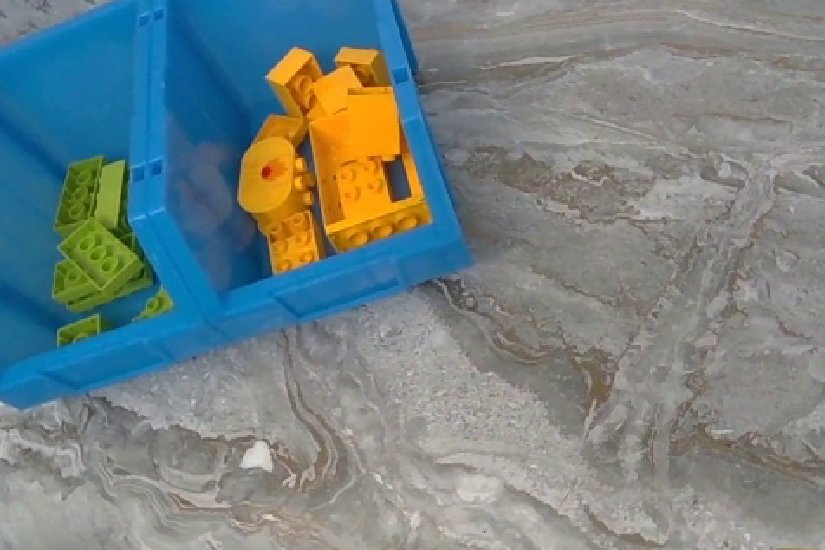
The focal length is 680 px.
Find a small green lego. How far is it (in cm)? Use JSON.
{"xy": [113, 176], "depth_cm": 49.6}
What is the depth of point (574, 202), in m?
0.417
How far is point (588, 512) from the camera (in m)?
0.334
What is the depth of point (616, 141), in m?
0.429
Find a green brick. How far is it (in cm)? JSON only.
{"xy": [110, 262], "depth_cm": 45.0}
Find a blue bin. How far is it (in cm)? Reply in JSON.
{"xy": [151, 80], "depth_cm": 40.2}
